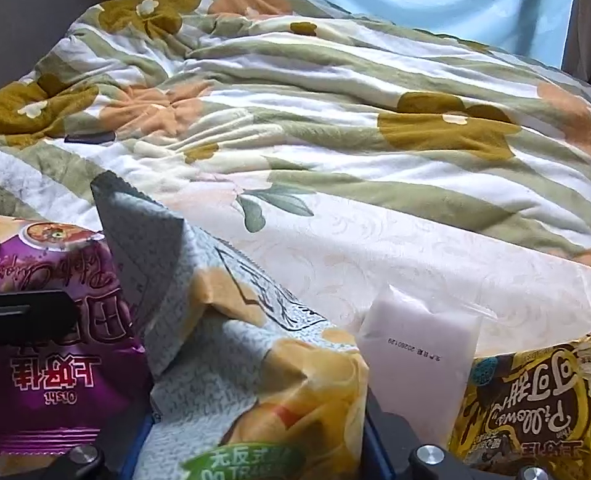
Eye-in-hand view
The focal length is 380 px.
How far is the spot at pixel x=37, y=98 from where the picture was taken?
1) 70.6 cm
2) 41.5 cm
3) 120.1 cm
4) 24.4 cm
1
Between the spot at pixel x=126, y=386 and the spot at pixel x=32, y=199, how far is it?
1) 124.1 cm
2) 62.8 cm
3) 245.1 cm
2
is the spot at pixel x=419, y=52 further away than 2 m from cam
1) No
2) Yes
1
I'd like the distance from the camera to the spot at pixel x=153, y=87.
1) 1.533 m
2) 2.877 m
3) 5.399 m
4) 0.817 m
4
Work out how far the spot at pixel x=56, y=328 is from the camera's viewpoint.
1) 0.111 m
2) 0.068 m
1
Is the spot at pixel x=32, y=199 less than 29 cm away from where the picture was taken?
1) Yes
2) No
2
